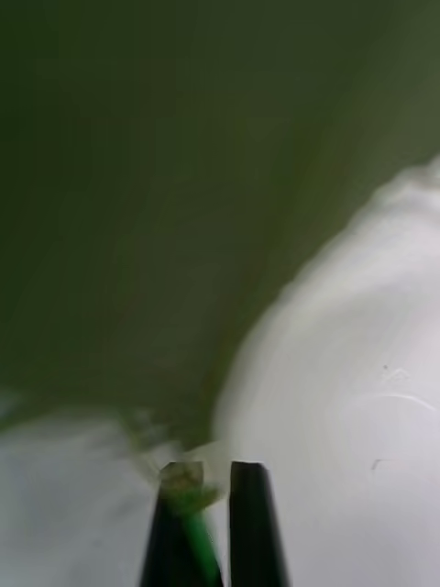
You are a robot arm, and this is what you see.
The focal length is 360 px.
[request] The big blurred green leaf at (165, 203) closer than point (358, 86)?
[A] Yes [B] No
[reply] A
[request] Point (50, 502) closer than point (310, 119)?
[A] Yes [B] No
[reply] A
[request] Point (16, 556) closer than point (254, 88)?
[A] No [B] Yes
[reply] B
[request] Point (30, 465) closer than point (380, 17)?
[A] No [B] Yes
[reply] B
